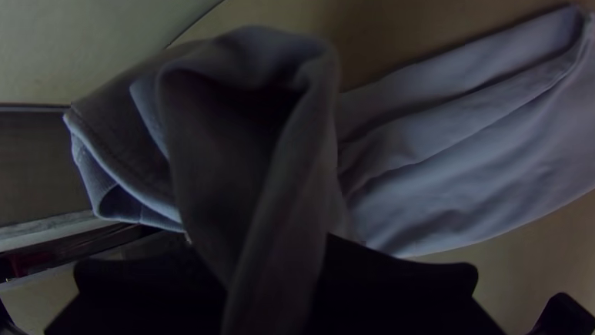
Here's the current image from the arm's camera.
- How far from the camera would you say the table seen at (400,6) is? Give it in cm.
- Estimated at 23.1 cm.
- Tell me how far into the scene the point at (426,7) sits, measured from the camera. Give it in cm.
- 21.9 cm or so.
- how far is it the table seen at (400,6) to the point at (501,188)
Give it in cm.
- roughly 21.2 cm
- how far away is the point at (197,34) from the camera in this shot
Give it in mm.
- It's roughly 336 mm from the lens.
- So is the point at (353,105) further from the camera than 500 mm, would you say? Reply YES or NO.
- NO
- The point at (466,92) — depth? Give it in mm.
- I'd say 208 mm.
